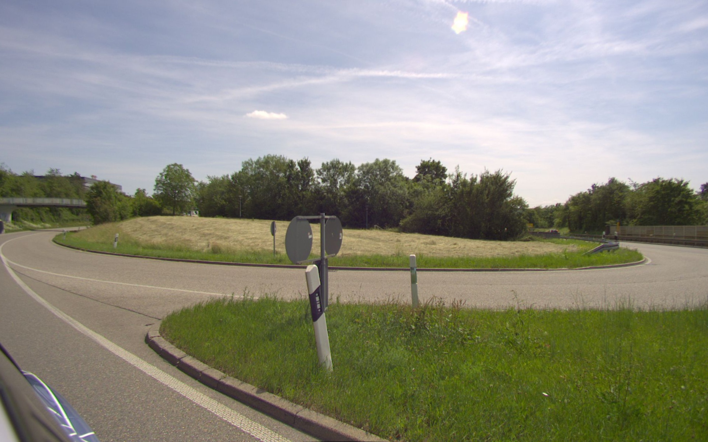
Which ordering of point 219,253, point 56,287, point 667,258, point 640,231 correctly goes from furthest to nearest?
point 640,231 > point 667,258 > point 219,253 > point 56,287

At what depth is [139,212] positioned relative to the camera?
69.6 m

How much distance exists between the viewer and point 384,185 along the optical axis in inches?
1977

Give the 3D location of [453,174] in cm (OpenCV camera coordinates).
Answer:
(1259, -533, 4425)

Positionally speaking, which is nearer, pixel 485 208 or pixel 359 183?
pixel 485 208

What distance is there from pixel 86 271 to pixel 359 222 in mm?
39059

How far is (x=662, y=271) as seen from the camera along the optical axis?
531 inches

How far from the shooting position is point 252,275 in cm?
1112

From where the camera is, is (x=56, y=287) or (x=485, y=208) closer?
(x=56, y=287)

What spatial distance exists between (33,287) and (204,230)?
21.1 metres

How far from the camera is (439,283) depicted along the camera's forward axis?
10107 mm

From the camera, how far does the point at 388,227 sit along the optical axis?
4956 centimetres

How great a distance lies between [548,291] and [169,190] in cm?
7380

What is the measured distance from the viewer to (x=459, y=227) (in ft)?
138

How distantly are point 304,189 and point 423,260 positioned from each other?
50.0m

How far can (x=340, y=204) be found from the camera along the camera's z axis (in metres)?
58.9

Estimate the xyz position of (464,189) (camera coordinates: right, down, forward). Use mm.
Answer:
(12816, -3285, 40735)

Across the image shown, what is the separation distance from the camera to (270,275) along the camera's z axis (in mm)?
11301

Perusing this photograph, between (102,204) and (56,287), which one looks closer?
(56,287)

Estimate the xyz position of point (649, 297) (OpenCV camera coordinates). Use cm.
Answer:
(672, 169, 823)

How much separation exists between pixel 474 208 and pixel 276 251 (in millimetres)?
29822

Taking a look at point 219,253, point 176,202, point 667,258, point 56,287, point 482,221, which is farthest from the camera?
point 176,202

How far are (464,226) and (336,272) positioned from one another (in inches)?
1239
